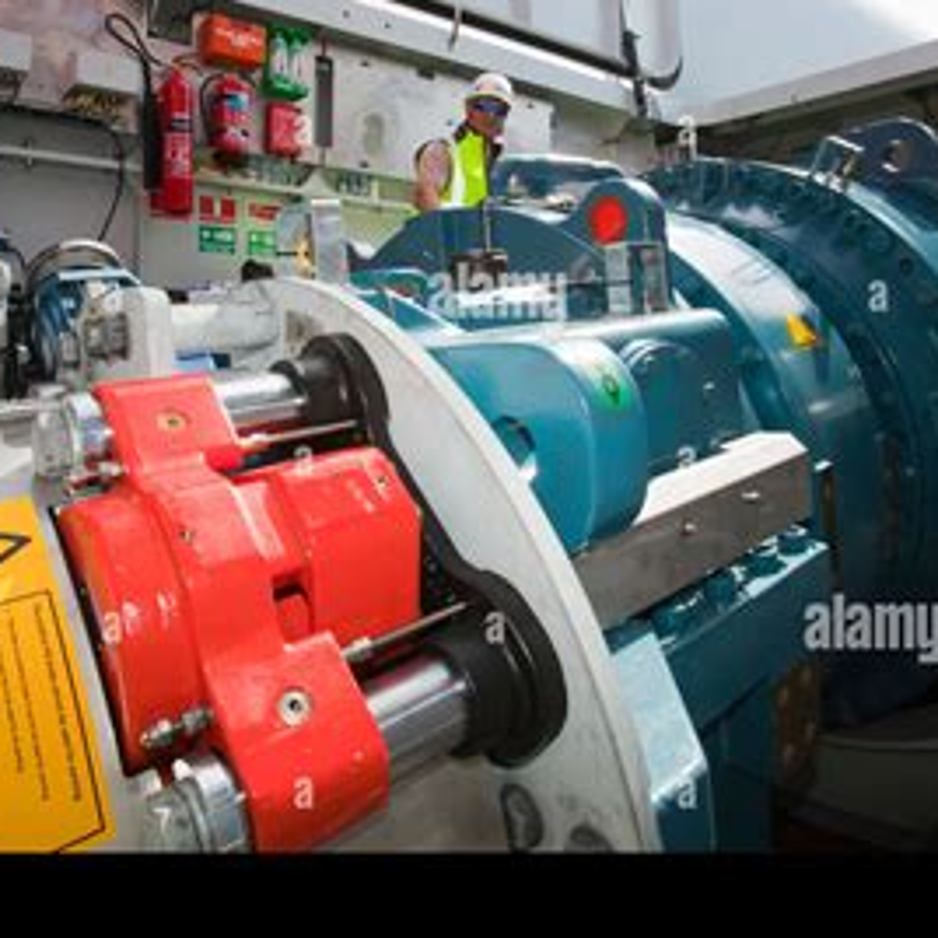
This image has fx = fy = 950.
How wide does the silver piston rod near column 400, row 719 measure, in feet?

~0.3 ft.

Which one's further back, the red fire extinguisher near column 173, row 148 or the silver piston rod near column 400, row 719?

The red fire extinguisher.

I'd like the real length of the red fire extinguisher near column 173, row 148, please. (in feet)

~2.2 ft.

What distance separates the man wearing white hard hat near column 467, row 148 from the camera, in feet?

~14.9 ft.

